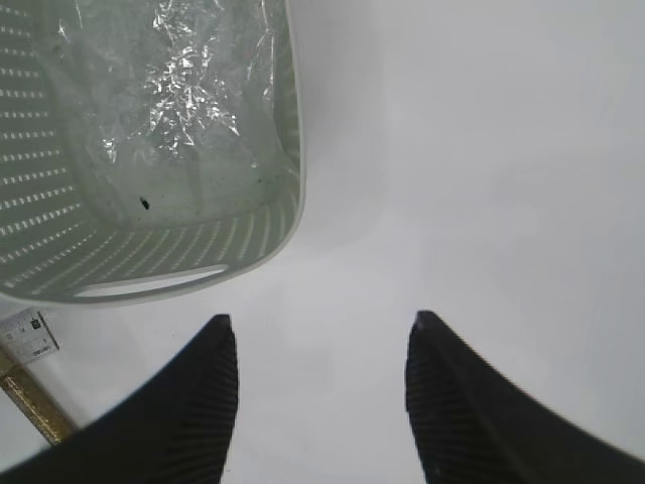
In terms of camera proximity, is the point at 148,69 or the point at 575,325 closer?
the point at 148,69

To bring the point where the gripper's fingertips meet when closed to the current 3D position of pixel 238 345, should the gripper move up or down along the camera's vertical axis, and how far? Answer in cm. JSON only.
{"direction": "down", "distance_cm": 5.0}

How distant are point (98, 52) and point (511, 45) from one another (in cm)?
22.8

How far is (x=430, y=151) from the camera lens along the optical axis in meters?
0.286

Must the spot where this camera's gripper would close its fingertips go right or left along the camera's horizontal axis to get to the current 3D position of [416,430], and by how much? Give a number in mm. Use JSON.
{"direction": "right", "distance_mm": 21}

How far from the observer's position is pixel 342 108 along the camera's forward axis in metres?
0.283

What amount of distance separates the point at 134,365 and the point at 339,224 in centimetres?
15.5

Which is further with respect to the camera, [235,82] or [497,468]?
[235,82]

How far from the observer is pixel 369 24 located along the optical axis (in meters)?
0.275

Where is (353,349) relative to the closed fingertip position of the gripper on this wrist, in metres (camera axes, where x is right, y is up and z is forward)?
(0.019, -0.053, 0.185)

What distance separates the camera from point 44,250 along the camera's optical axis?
0.787 feet

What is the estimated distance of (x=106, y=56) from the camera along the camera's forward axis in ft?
0.903

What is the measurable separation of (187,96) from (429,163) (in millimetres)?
142

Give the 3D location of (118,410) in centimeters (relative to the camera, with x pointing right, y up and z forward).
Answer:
(-3.2, -2.9, 7.7)

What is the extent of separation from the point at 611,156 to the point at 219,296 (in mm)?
243

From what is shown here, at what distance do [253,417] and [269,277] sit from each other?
0.092 m

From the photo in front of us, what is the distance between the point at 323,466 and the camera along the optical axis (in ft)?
1.047

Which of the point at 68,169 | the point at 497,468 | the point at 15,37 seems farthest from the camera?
the point at 68,169

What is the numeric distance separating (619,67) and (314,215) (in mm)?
188

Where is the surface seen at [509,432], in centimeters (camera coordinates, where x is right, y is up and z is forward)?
(2.6, -2.9, 7.0)

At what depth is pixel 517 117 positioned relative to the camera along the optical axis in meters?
0.281

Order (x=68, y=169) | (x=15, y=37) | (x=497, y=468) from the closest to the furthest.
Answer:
(x=497, y=468)
(x=15, y=37)
(x=68, y=169)

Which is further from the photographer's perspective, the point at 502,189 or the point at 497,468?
the point at 502,189

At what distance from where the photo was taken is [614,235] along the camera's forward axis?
11.47 inches

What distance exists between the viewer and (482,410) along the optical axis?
0.076 meters

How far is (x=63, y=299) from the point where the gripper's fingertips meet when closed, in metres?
0.138

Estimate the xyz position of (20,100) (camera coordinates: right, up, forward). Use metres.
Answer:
(-0.158, 0.064, 0.259)
